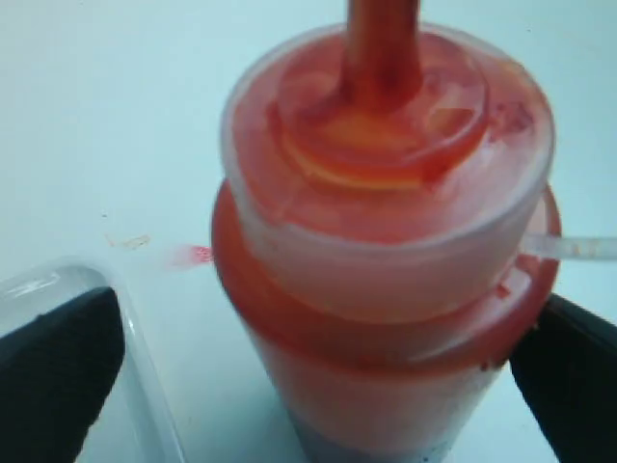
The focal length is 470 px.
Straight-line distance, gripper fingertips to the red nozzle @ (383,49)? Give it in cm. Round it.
8 centimeters
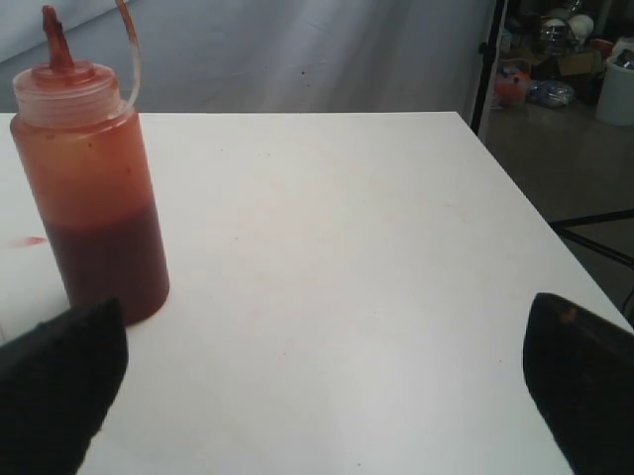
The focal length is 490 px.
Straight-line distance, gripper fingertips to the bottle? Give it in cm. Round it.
22 centimeters
